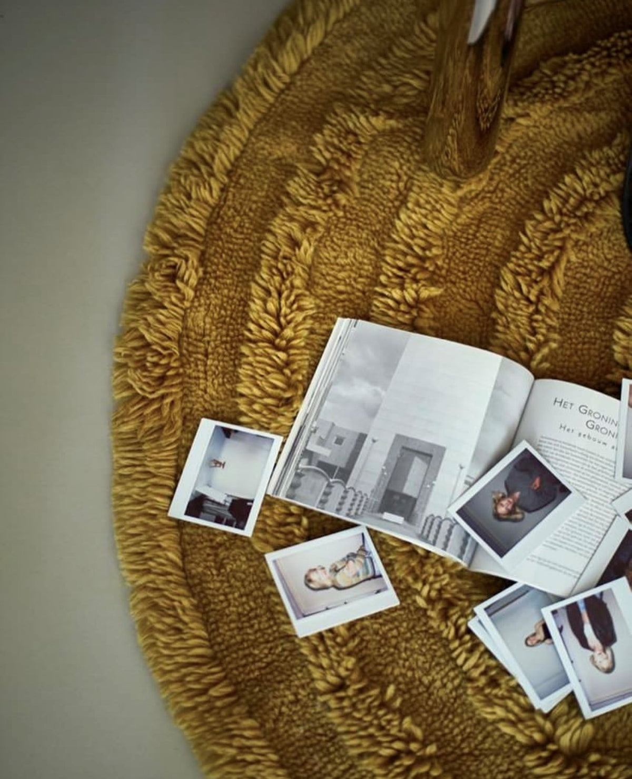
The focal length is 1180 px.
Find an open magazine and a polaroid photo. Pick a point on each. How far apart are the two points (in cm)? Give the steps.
Open magazine: at (443, 444), depth ≈ 116.4 cm
Polaroid photo: at (516, 506), depth ≈ 114.3 cm
Gap in the image plane ≈ 9.1 cm
Depth gap = 116.4 - 114.3 = 2.1 cm
Distance = sqrt(gap in the image plane^2 + depth gap^2) = sqrt(9.1^2 + 2.1^2) = 9.3 cm
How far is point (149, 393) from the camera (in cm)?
121.0
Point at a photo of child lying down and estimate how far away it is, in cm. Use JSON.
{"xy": [331, 579], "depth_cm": 115.0}
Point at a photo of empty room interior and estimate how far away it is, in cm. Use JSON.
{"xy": [229, 477], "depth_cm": 118.5}
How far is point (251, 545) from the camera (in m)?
1.169
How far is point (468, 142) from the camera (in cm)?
120.7
